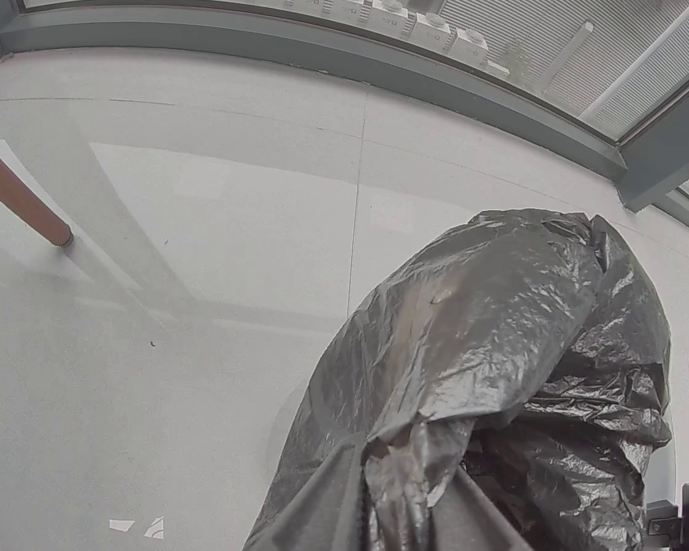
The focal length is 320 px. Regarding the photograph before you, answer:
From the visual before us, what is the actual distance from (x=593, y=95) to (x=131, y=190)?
0.87 metres

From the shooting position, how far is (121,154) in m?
0.37

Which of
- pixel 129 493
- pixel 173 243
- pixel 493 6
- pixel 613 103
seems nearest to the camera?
pixel 129 493

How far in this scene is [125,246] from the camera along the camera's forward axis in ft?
1.07

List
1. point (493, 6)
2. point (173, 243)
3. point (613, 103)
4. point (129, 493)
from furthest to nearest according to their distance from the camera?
point (613, 103), point (493, 6), point (173, 243), point (129, 493)

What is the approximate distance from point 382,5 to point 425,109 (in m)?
0.21

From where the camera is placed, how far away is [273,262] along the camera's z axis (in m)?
0.36

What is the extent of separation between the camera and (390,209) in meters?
0.42

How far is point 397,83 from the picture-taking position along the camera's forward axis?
0.52 meters

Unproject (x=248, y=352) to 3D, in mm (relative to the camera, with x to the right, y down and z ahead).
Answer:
(-98, 77, 315)

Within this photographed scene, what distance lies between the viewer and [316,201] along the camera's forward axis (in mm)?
398

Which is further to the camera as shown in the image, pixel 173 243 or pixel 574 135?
pixel 574 135

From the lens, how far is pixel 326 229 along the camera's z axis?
1.265ft

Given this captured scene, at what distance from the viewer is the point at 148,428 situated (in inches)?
10.53

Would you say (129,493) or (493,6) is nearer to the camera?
(129,493)

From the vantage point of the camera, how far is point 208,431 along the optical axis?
0.915 ft

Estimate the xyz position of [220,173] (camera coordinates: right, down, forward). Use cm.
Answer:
(-15.9, -12.9, 38.6)

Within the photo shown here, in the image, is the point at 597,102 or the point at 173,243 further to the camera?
the point at 597,102

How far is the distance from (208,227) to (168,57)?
372 mm

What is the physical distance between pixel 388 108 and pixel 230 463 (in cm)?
55.0

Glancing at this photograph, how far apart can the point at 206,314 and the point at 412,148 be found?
14.98 inches

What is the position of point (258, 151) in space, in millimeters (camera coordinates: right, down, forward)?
(-118, -166, 411)

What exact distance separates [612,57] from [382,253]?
2.079ft
